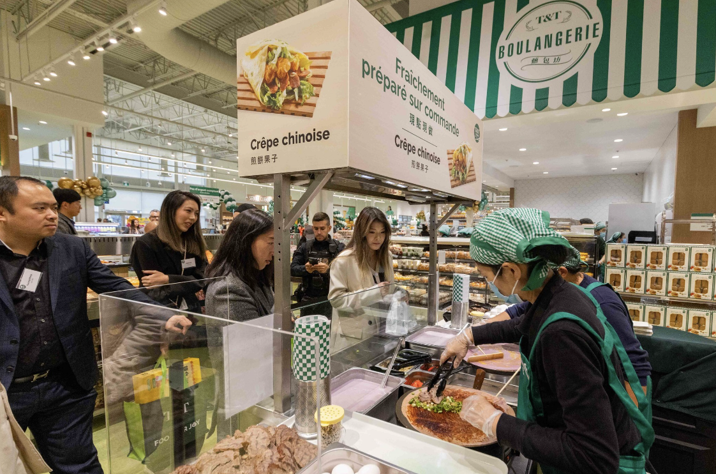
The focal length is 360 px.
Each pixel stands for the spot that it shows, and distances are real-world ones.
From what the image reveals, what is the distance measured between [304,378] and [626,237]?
7.28m

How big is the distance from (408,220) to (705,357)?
19.4 m

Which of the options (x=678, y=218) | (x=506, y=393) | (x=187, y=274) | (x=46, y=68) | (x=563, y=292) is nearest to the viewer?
(x=563, y=292)

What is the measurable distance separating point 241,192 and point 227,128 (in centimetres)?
1118

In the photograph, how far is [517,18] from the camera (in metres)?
3.55

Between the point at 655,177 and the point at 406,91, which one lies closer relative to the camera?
the point at 406,91

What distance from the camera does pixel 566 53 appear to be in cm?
326

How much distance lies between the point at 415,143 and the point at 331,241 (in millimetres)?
3369

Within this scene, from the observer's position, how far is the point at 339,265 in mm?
3296

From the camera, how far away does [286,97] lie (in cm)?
137

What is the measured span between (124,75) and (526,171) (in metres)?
13.1

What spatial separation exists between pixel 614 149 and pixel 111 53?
45.2ft

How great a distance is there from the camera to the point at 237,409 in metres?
1.41

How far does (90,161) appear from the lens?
1059 cm

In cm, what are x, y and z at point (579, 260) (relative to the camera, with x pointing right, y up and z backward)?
(97, -10, -144)

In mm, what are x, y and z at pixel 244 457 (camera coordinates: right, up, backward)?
(-316, -632, -1041)

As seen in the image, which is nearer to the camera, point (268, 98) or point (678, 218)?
point (268, 98)

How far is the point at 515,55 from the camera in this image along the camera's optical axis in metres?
3.56

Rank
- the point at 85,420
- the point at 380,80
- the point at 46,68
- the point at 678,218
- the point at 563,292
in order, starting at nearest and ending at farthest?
1. the point at 563,292
2. the point at 380,80
3. the point at 85,420
4. the point at 678,218
5. the point at 46,68

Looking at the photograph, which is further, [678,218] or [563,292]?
[678,218]

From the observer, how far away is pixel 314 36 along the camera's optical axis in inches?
51.8

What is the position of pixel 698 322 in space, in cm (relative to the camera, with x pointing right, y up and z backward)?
(435, -109, -401)

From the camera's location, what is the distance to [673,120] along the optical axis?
6119 millimetres
